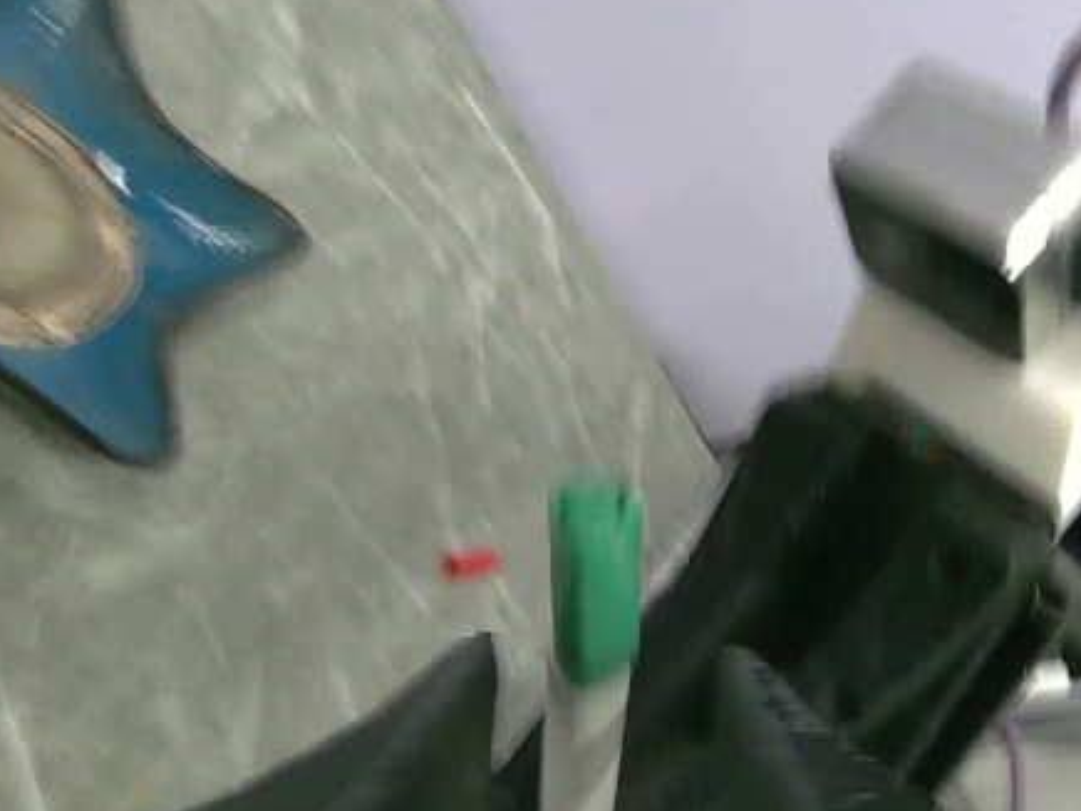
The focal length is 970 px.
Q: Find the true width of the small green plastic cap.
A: 0.012 metres
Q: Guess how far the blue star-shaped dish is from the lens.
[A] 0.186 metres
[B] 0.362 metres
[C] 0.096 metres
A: B
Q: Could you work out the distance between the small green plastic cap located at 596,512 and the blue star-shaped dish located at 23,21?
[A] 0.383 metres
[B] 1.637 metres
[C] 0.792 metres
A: A
